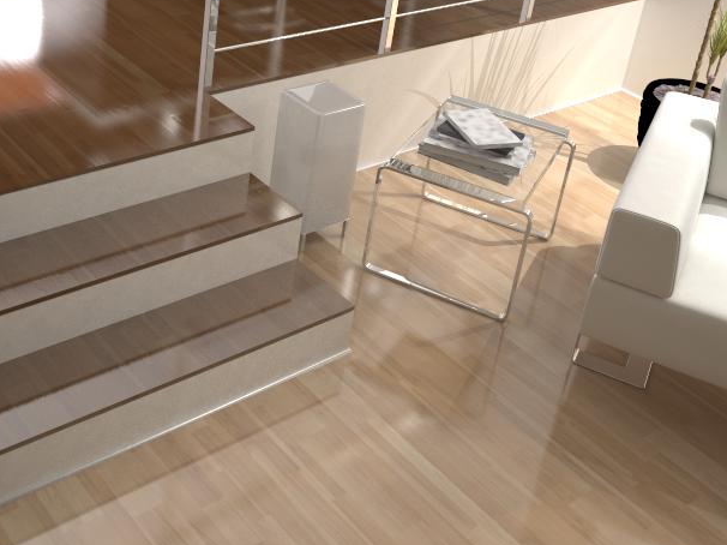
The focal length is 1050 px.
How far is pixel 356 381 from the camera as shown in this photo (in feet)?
9.34

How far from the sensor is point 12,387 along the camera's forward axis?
7.89 ft

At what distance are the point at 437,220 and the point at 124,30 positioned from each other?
48.5 inches

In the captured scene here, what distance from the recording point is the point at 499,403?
2.87 m

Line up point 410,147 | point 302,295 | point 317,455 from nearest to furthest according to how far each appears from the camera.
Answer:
1. point 317,455
2. point 302,295
3. point 410,147

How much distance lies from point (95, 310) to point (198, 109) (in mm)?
728

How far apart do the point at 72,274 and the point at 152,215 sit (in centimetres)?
34

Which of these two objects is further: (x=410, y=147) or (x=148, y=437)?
(x=410, y=147)

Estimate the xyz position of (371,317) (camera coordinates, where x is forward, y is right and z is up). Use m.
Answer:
(3.08, 0.02, -0.12)

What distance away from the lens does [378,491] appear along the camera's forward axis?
100 inches

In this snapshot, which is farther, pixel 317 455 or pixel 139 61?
pixel 139 61

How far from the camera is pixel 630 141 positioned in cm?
432

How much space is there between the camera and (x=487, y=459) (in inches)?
106

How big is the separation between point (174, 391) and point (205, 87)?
1.02 metres

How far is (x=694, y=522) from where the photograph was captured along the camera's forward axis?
2.64m

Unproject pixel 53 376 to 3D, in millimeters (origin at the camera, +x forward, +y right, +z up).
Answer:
(2455, -715, -237)

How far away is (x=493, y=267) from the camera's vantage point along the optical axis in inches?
134

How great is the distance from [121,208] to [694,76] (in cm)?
219

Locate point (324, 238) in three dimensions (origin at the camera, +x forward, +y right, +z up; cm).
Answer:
(338, -12, 11)

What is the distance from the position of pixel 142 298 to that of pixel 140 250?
0.12m

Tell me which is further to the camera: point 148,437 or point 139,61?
point 139,61

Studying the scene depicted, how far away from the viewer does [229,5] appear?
12.3ft

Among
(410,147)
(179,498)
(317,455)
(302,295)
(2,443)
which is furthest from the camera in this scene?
(410,147)
